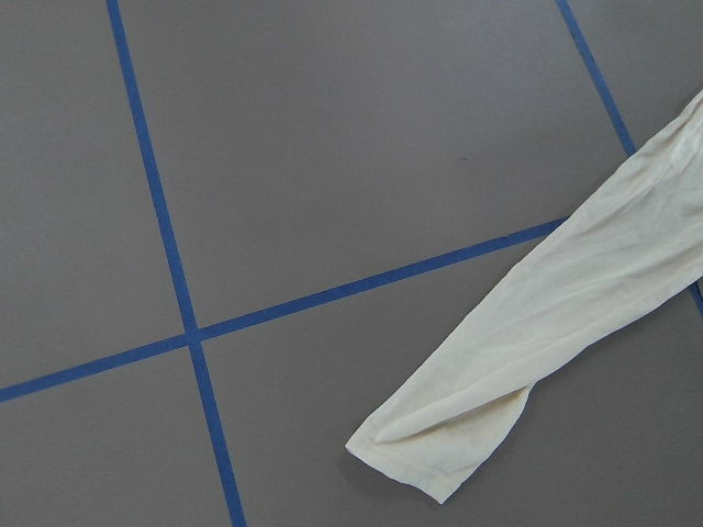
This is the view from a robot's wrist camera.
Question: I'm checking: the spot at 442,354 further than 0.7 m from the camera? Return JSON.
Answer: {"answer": false}

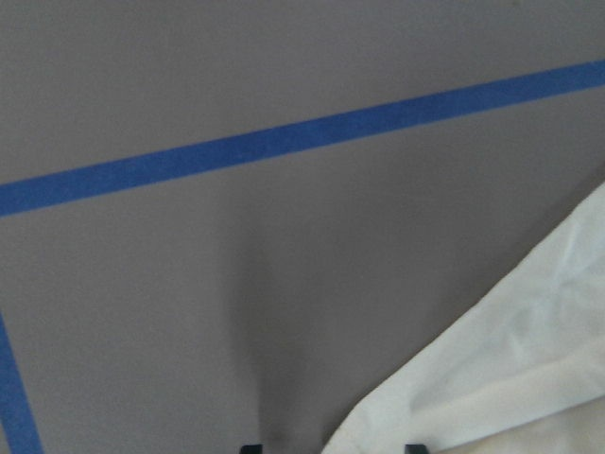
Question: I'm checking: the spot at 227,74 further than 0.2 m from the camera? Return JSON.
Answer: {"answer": false}

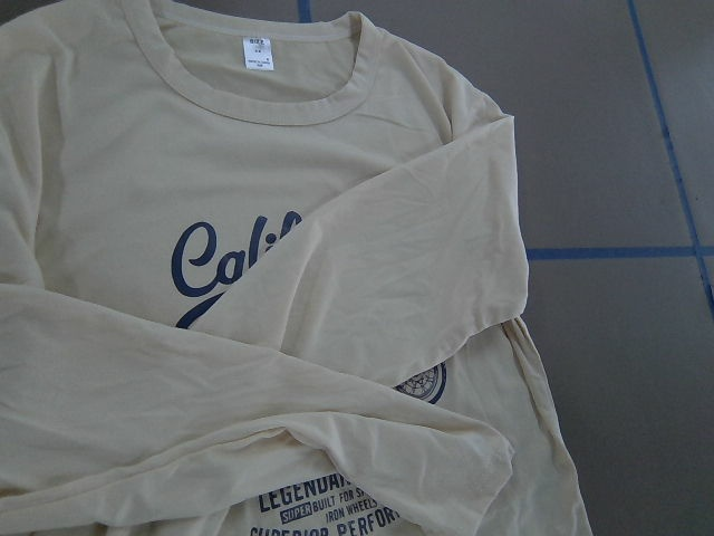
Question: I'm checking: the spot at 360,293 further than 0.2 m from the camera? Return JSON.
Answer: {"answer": true}

